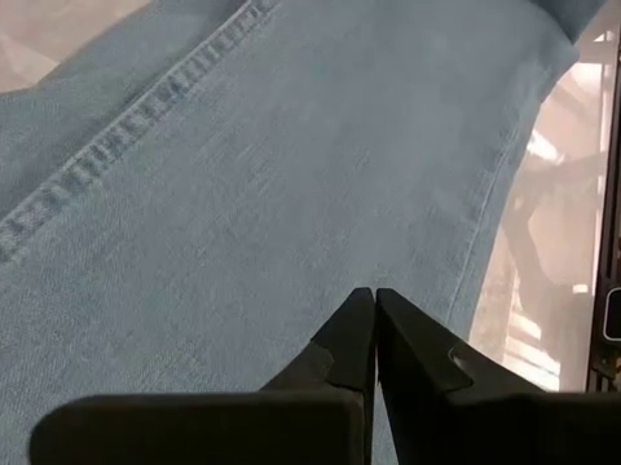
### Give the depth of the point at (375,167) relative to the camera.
10.6 inches.

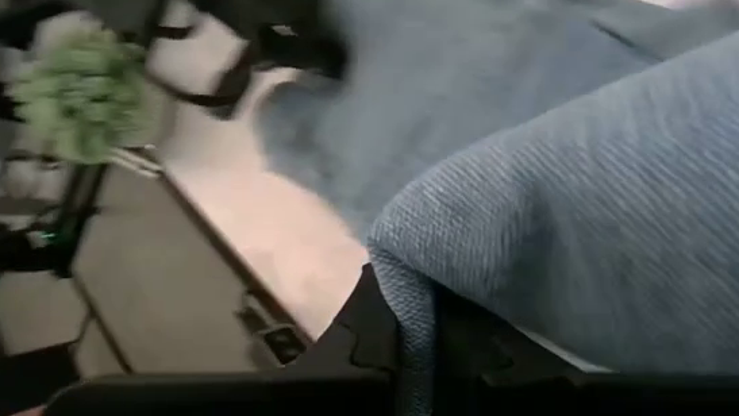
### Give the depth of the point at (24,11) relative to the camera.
17.3 inches.

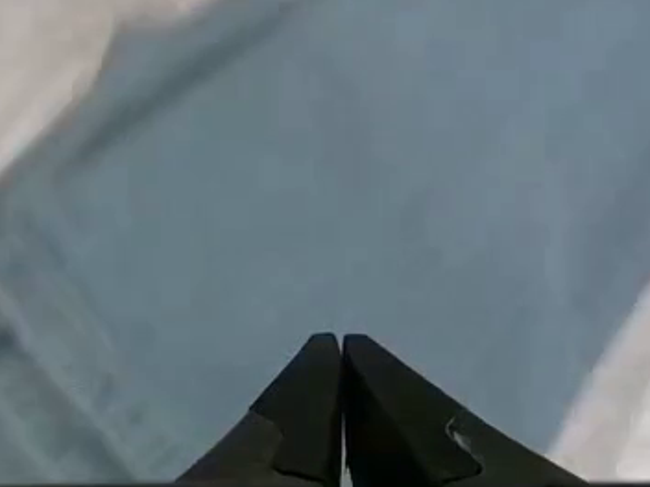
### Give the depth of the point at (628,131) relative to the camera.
14.4 inches.

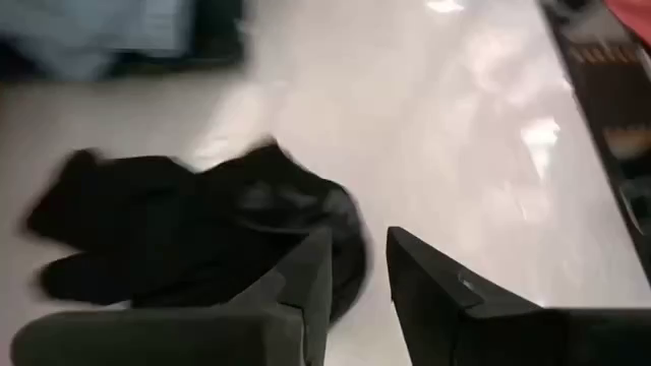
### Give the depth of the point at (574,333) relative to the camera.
1.4 inches.

